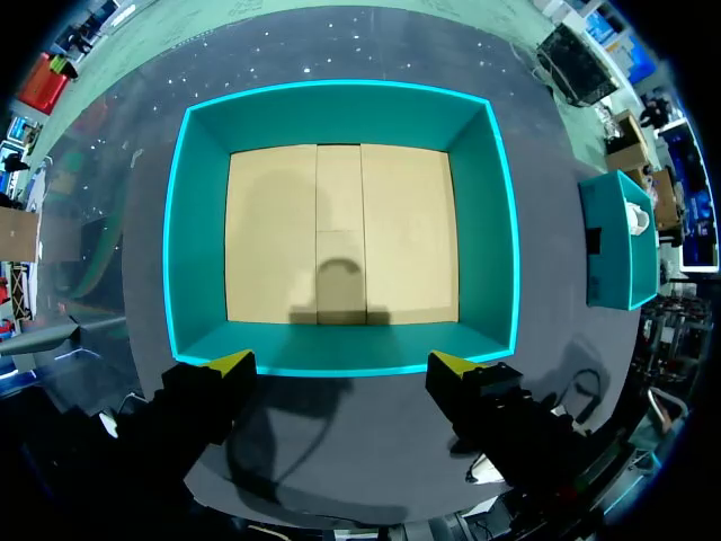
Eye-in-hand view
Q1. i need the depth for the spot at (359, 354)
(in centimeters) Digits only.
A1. 23.3

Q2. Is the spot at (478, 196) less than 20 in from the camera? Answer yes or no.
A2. yes

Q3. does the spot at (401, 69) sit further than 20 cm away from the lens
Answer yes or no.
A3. yes

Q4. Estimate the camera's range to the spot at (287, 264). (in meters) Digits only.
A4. 0.331

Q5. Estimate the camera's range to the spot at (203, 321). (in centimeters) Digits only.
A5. 26.0

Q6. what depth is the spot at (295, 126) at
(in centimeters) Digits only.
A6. 27.6

